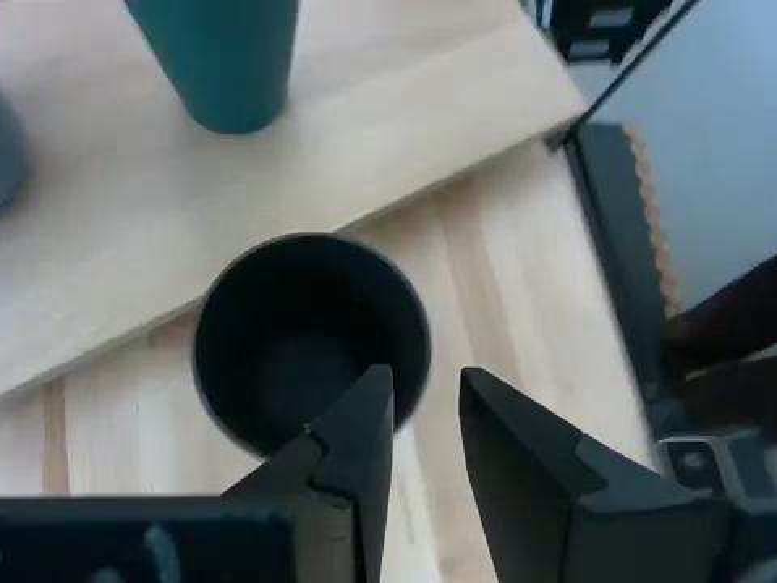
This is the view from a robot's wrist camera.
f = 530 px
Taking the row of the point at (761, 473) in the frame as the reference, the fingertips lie above it.
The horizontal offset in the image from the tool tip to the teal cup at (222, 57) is 7.5 centimetres to the left.
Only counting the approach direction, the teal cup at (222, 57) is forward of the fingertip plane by 13.7 centimetres.
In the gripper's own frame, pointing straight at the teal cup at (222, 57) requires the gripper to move up.
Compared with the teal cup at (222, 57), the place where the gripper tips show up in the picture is lower.
